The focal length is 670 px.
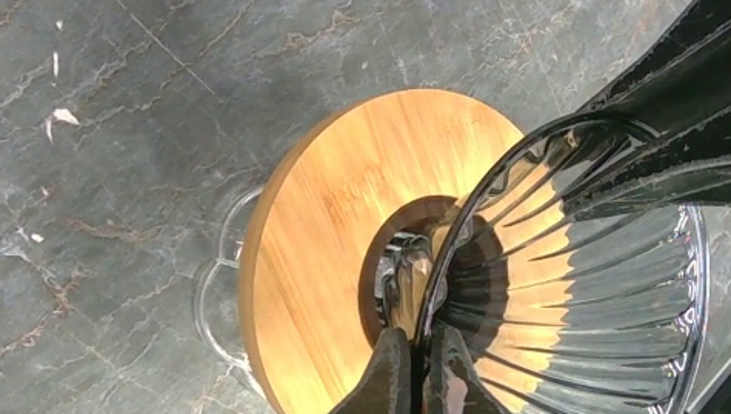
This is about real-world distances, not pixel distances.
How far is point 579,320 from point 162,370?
156mm

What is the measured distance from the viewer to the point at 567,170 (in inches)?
6.86

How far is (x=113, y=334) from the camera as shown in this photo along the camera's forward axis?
0.814 feet

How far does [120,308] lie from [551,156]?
166 millimetres

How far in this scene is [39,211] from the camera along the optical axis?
236 mm

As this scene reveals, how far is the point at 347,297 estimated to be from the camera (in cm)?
18.7

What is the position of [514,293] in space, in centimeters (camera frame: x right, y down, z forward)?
(4.9, 2.8, 21.2)

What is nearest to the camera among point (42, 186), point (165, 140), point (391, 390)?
point (391, 390)

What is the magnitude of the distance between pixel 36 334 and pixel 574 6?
307 mm

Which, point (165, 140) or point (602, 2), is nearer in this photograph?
point (165, 140)

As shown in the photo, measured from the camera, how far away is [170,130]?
0.258m

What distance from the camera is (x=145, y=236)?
0.254 meters

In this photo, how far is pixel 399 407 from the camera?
0.313 ft

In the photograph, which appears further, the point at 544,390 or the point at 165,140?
the point at 165,140

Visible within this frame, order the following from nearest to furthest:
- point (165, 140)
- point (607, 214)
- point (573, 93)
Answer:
point (607, 214)
point (165, 140)
point (573, 93)

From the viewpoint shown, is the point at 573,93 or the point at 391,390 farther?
the point at 573,93

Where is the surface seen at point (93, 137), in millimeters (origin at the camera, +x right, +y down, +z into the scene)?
(-94, -24, 245)

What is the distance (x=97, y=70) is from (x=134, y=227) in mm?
56

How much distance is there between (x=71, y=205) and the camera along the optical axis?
24.1cm

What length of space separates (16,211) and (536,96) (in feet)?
0.815

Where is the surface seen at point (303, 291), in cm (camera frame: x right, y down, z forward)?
(-1.6, 2.3, 18.1)

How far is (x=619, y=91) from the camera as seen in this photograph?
0.151 meters

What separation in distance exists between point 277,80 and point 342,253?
11.6cm
